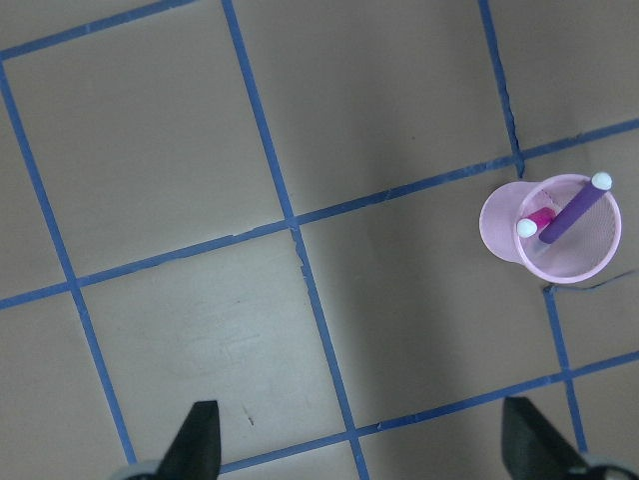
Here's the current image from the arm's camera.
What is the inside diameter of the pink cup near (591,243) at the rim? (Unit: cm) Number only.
8.3

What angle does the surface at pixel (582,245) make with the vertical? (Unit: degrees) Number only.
3

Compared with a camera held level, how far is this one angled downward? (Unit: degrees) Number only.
84

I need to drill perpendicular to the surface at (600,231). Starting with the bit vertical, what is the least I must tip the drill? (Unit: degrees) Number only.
85

